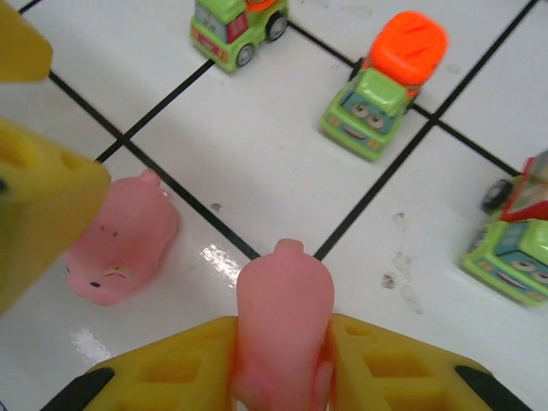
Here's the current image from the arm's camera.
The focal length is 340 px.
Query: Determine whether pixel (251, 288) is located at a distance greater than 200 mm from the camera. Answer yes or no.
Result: No.
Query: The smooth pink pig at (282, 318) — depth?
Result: 78 mm.
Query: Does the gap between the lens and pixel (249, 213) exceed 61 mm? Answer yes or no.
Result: Yes.
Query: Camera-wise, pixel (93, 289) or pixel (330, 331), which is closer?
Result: Pixel (330, 331).
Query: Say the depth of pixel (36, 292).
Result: 132 mm.
